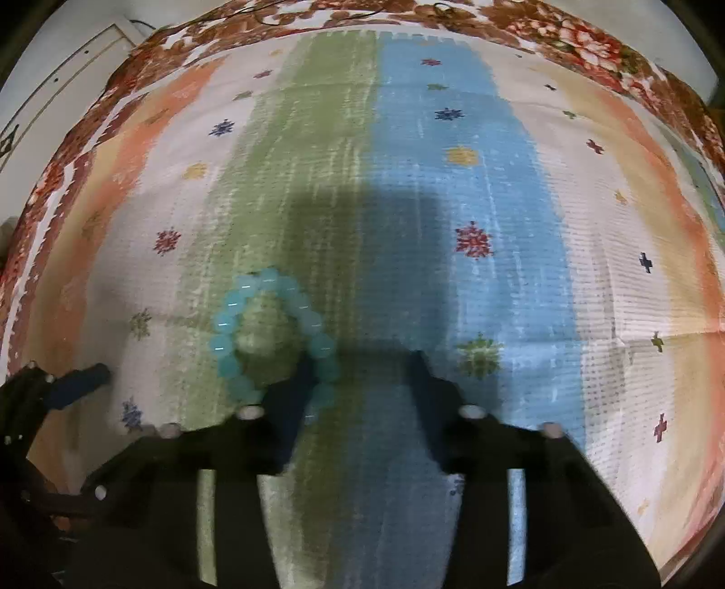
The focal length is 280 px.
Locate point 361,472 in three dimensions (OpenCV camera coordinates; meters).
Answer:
(-0.001, 0.075, 0.100)

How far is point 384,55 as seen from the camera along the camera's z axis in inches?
8.68

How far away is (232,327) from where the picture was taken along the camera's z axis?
0.126 m

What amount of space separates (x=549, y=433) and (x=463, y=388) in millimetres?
49

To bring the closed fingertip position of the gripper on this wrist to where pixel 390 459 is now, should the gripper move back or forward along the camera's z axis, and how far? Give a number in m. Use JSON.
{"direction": "back", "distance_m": 0.028}

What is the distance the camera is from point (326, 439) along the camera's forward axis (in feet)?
0.347

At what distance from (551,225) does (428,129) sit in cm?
10.6

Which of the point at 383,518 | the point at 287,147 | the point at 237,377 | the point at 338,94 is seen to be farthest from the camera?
the point at 338,94

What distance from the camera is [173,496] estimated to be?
0.043 m

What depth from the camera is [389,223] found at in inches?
5.55

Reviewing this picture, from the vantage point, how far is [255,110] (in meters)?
0.195

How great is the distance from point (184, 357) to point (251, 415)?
79 millimetres

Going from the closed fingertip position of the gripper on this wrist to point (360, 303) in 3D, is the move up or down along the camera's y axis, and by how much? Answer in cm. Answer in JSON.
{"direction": "up", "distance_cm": 3.2}

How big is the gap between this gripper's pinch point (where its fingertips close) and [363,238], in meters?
0.065

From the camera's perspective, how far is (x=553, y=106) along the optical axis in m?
0.184

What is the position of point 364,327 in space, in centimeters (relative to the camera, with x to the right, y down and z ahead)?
(0.1, 1.5, 12.3)

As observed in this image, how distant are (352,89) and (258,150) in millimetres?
102

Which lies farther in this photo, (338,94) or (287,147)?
(338,94)

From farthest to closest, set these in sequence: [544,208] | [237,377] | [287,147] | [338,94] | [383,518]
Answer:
[338,94]
[287,147]
[544,208]
[237,377]
[383,518]

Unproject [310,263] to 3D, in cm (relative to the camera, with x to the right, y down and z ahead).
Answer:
(-2.6, -1.5, 13.6)

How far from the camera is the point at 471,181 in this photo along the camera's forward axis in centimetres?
14.8

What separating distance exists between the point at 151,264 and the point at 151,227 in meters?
0.034

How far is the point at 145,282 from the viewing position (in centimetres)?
13.9

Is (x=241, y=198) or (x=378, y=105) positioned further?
(x=378, y=105)

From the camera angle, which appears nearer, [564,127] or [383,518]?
[383,518]

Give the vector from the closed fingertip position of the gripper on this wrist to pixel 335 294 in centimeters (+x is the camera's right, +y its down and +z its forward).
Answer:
(-1.4, -3.6, 0.0)

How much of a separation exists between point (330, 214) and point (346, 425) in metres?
0.105
